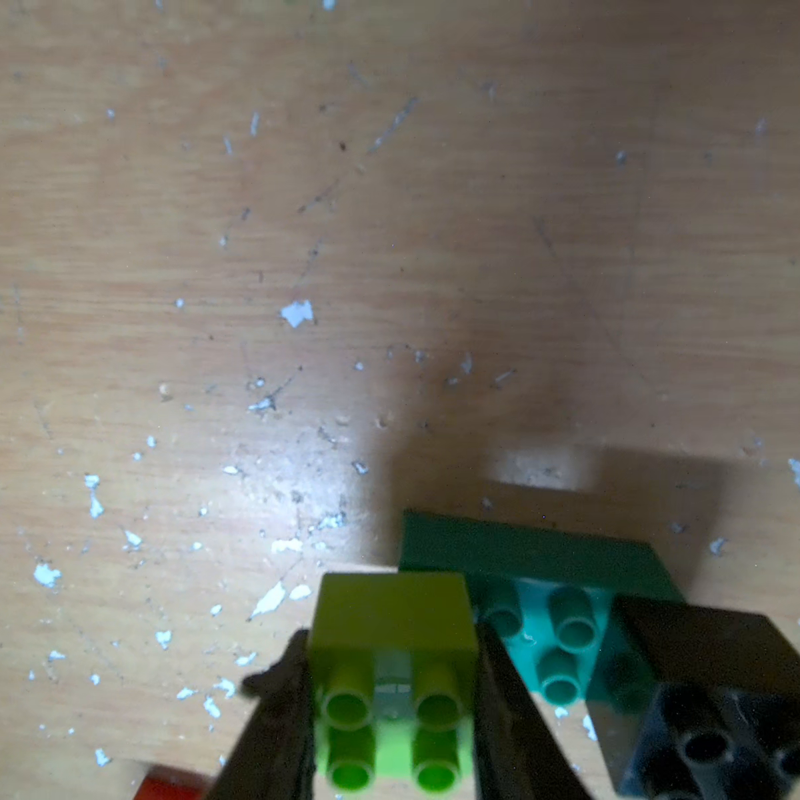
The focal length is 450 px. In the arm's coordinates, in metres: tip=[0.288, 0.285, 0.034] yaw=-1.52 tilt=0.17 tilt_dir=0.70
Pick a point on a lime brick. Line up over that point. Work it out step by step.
Lime brick: at (393, 617)
Going straight down, the gripper lands at: (381, 652)
Gap right in the image ~ 0.003 m
Gap up in the image ~ 0.016 m
Image right, in the arm's axes = (cos(yaw), sin(yaw)) = (cos(-1.52), sin(-1.52)) = (0.051, -0.999)
Image up, in the arm's axes = (-sin(yaw), cos(yaw)) = (0.999, 0.051)
Move = gap right * image right + gap up * image up = 0.003 * (0.051, -0.999) + 0.016 * (0.999, 0.051) = (0.016, -0.002) m
Goal = tip + move = (0.288, 0.285) + (0.016, -0.002) = (0.304, 0.283) m
Distance to move = sqrt(0.016**2 + (-0.002)**2) = 0.016 m
Lined up before moving (within 0.02 m)? 0.016 < 0.02, so yes
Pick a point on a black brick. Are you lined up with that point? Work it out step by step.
Black brick: at (722, 679)
Going straight down, the gripper lands at: (381, 652)
Gap right in the image ~ 0.059 m
Gap up in the image ~ 0.013 m (measured parallel to the ground, though from here the point appears below the landing spot)
Image right, in the arm's axes = (cos(yaw), sin(yaw)) = (cos(-1.52), sin(-1.52)) = (0.051, -0.999)
Image up, in the arm's axes = (-sin(yaw), cos(yaw)) = (0.999, 0.051)
Move = gap right * image right + gap up * image up = 0.059 * (0.051, -0.999) + 0.013 * (0.999, 0.051) = (0.016, -0.058) m
Goal = tip + move = (0.288, 0.285) + (0.016, -0.058) = (0.304, 0.227) m
Distance to move = sqrt(0.016**2 + (-0.058)**2) = 0.060 m
Lined up (within 0.02 m)? 0.060 >= 0.02, so no
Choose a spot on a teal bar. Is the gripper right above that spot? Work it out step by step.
Teal bar: at (529, 554)
Going straight down, the gripper lands at: (381, 652)
Gap right in the image ~ 0.033 m
Gap up in the image ~ 0.013 m
Image right, in the arm's axes = (cos(yaw), sin(yaw)) = (cos(-1.52), sin(-1.52)) = (0.051, -0.999)
Image up, in the arm's axes = (-sin(yaw), cos(yaw)) = (0.999, 0.051)
Move = gap right * image right + gap up * image up = 0.033 * (0.051, -0.999) + 0.013 * (0.999, 0.051) = (0.015, -0.032) m
Goal = tip + move = (0.288, 0.285) + (0.015, -0.032) = (0.303, 0.253) m
Distance to move = sqrt(0.015**2 + (-0.032)**2) = 0.035 m
Lined up (within 0.02 m)? 0.035 >= 0.02, so no
